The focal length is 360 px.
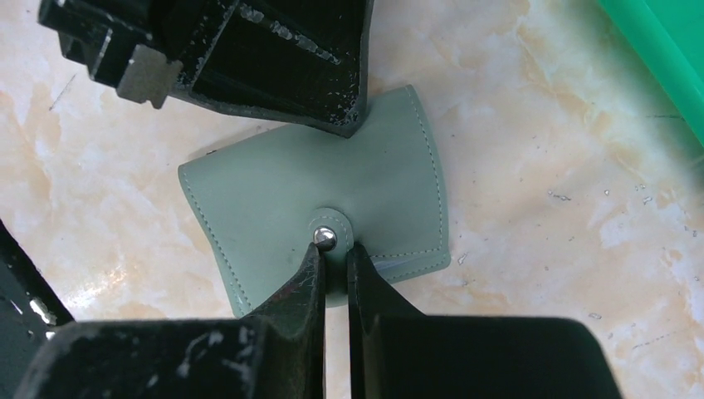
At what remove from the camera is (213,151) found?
15.9 cm

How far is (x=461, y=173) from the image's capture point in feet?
0.525

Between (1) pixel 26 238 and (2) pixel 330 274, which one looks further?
(1) pixel 26 238

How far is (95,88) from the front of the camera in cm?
15.6

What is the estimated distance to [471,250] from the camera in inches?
6.51

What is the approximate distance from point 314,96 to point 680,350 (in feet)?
0.686

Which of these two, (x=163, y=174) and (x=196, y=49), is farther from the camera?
(x=163, y=174)

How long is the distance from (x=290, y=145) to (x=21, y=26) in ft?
0.416

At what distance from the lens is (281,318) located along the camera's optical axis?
0.250ft

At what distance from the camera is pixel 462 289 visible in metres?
0.168

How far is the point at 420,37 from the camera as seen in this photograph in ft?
0.497

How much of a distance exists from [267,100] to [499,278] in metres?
0.131

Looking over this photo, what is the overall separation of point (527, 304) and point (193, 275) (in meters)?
0.158

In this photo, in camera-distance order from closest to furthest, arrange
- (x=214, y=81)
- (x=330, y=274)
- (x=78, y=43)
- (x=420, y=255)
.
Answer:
(x=78, y=43) → (x=214, y=81) → (x=330, y=274) → (x=420, y=255)

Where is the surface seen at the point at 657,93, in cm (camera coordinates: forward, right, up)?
(15.4, 13.3, 4.7)

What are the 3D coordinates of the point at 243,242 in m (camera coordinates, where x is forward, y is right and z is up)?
(0.153, -0.046, -0.017)

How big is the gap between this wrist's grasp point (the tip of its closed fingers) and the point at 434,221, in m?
0.040

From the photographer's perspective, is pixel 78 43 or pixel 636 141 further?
pixel 636 141

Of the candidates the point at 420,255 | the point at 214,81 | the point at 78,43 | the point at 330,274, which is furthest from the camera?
the point at 420,255

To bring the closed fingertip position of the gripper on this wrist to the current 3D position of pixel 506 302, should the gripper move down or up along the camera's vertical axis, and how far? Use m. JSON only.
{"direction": "down", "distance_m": 0.027}

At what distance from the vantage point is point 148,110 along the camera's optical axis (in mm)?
157

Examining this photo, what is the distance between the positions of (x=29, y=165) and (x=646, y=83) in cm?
27.6

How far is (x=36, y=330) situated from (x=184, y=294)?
0.246 feet

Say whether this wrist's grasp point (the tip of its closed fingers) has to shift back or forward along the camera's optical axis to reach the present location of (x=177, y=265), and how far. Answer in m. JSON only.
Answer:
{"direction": "forward", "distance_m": 0.019}

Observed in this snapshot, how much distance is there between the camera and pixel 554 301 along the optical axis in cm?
16.9

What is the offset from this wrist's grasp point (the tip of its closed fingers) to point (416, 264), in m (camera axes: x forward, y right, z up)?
(0.008, 0.032, -0.007)

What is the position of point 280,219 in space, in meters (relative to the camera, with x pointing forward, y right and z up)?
(0.148, -0.030, -0.007)
